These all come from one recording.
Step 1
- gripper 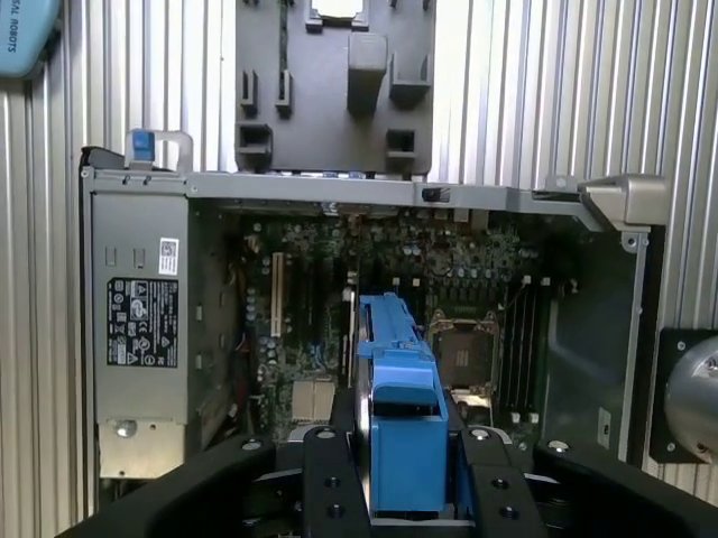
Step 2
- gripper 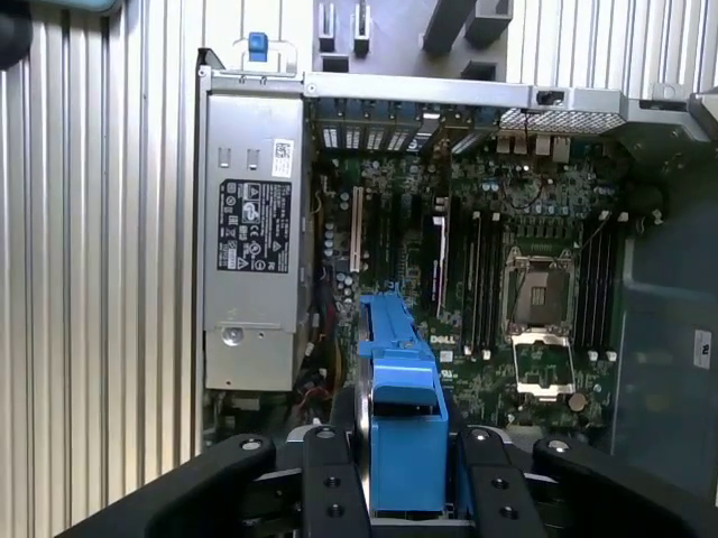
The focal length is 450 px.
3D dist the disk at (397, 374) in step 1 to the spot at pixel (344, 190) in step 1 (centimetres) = 20.4
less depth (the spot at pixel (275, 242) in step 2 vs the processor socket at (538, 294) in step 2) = spot at pixel (275, 242) in step 2
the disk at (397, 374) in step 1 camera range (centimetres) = 12.3
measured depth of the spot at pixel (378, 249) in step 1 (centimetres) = 46.3
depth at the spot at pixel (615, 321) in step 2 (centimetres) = 47.5
